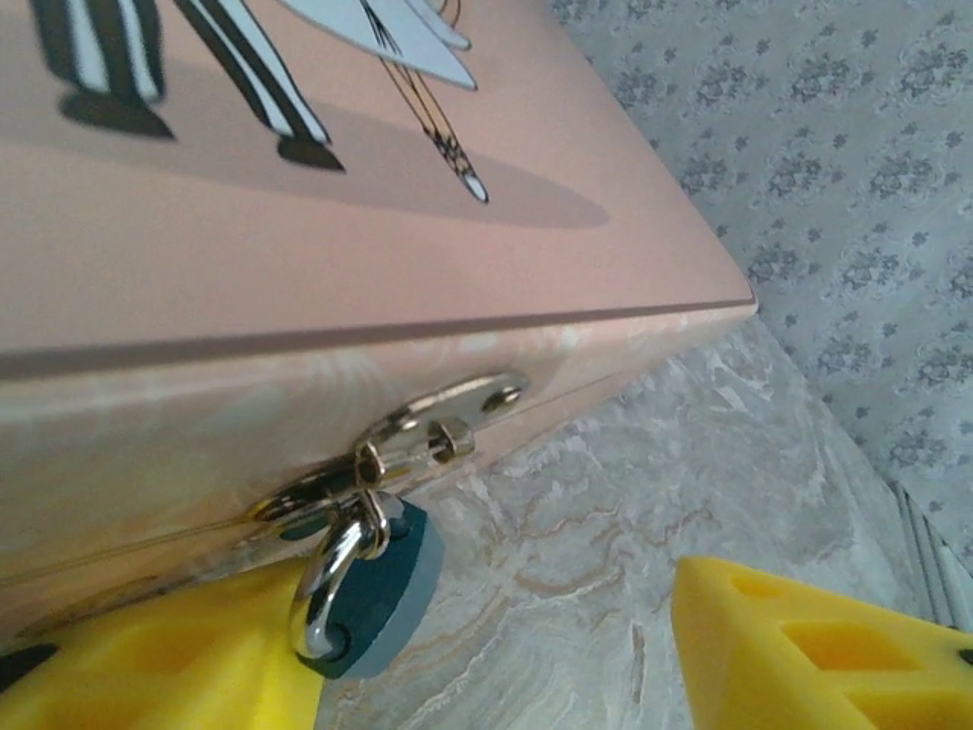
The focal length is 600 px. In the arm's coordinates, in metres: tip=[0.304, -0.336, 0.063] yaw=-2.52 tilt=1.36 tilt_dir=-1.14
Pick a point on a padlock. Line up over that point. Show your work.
Padlock: pixel (365, 584)
Spot straight below the gripper: (350, 676)
Offset right in the image: about -0.025 m, after correcting for the viewing angle (in raw pixels, the point is right of the landing spot)
Offset up in the image: about -0.009 m, after correcting for the viewing angle (in raw pixels, the point is above the landing spot)
Image right, in the arm's axes = (cos(yaw), sin(yaw)) = (cos(-2.52), sin(-2.52)) = (-0.813, -0.582)
Image up, in the arm's axes = (-sin(yaw), cos(yaw)) = (0.582, -0.813)
Move = offset right * image right + offset up * image up = -0.025 * (-0.813, -0.582) + (-0.009) * (0.582, -0.813) = (0.015, 0.022) m
New position = tip + move = (0.304, -0.336) + (0.015, 0.022) = (0.319, -0.314) m
Length of the move = sqrt(0.015^2 + 0.022^2) = 0.027 m
Lined up already (within 0.02 m)? 0.027 >= 0.02, so no
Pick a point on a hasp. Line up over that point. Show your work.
Hasp: pixel (412, 450)
Spot straight below the gripper: (350, 676)
Offset right in the image: about -0.032 m, after correcting for the viewing angle (in raw pixels, the point is right of the landing spot)
Offset up in the image: about -0.004 m
Image right, in the arm's axes = (cos(yaw), sin(yaw)) = (cos(-2.52), sin(-2.52)) = (-0.813, -0.582)
Image up, in the arm's axes = (-sin(yaw), cos(yaw)) = (0.582, -0.813)
Move = offset right * image right + offset up * image up = -0.032 * (-0.813, -0.582) + (-0.004) * (0.582, -0.813) = (0.024, 0.022) m
New position = tip + move = (0.304, -0.336) + (0.024, 0.022) = (0.328, -0.314) m
Length of the move = sqrt(0.024^2 + 0.022^2) = 0.033 m
Lined up already (within 0.02 m)? 0.033 >= 0.02, so no
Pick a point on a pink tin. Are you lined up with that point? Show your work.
Pink tin: pixel (304, 304)
Spot straight below the gripper: (350, 676)
Offset right in the image: about -0.052 m
Offset up in the image: about -0.012 m, after correcting for the viewing angle (in raw pixels, the point is above the landing spot)
Image right, in the arm's axes = (cos(yaw), sin(yaw)) = (cos(-2.52), sin(-2.52)) = (-0.813, -0.582)
Image up, in the arm's axes = (-sin(yaw), cos(yaw)) = (0.582, -0.813)
Move = offset right * image right + offset up * image up = -0.052 * (-0.813, -0.582) + (-0.012) * (0.582, -0.813) = (0.035, 0.040) m
New position = tip + move = (0.304, -0.336) + (0.035, 0.040) = (0.339, -0.296) m
Length of the move = sqrt(0.035^2 + 0.040^2) = 0.053 m
Lined up (within 0.02 m)? 0.053 >= 0.02, so no
